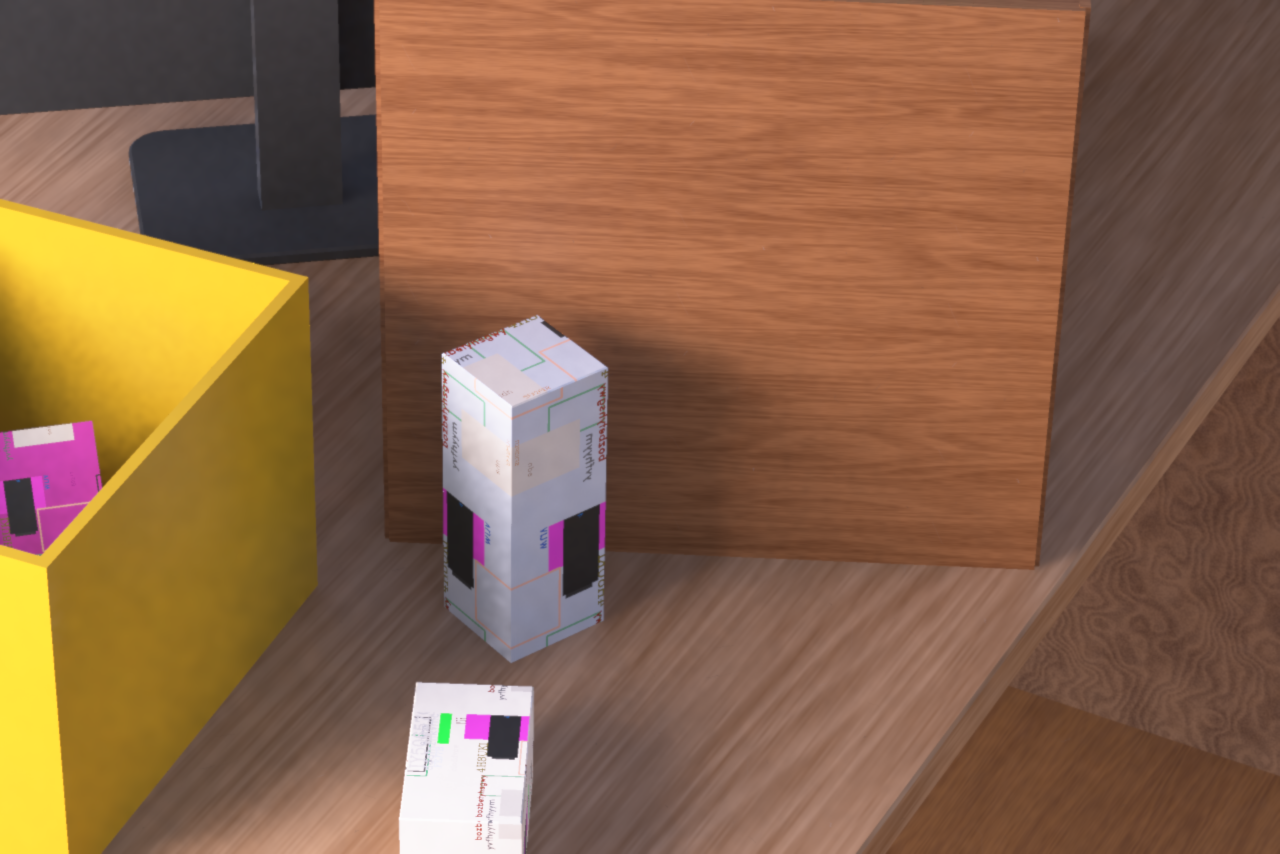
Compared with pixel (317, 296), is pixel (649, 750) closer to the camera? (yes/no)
Yes.
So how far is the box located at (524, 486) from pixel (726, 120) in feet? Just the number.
0.8
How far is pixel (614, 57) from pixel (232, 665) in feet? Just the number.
1.4
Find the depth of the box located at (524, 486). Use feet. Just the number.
7.9
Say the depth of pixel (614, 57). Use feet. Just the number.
7.7
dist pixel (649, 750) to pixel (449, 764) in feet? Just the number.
0.5
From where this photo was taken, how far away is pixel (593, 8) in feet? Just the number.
7.7
